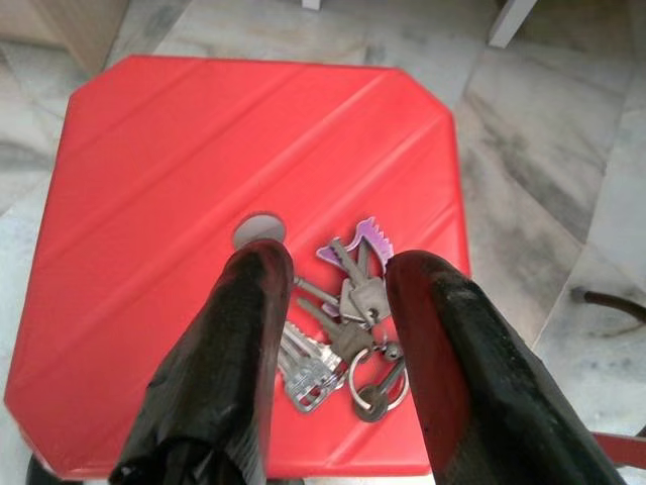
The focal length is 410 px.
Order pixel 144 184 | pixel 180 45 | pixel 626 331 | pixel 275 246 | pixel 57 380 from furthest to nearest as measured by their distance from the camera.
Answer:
pixel 180 45, pixel 626 331, pixel 144 184, pixel 57 380, pixel 275 246

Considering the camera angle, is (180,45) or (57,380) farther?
(180,45)

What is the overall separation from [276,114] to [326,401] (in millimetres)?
178

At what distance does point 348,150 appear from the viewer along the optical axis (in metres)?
0.261

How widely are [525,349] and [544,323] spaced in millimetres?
723

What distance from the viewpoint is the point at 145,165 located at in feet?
0.820

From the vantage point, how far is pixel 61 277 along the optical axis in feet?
0.740

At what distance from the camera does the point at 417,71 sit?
2.733ft

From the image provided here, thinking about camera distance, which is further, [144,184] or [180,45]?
[180,45]

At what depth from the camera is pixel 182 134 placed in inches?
10.14

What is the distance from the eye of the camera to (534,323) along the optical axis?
68.2cm

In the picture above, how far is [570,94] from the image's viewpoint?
2.754ft

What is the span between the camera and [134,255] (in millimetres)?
232

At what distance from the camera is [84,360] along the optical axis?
214 mm

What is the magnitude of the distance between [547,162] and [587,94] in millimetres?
202

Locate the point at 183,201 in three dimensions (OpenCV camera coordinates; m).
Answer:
(-0.083, -0.022, 0.244)

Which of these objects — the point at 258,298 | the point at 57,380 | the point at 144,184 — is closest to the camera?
the point at 258,298

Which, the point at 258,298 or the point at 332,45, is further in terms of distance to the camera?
the point at 332,45

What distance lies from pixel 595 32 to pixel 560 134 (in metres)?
0.290

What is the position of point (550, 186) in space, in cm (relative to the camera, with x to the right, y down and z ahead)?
(43.7, -9.8, 76.7)

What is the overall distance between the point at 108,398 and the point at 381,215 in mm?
179

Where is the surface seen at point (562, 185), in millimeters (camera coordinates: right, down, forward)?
(461, -100, 769)

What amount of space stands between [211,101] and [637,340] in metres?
0.791
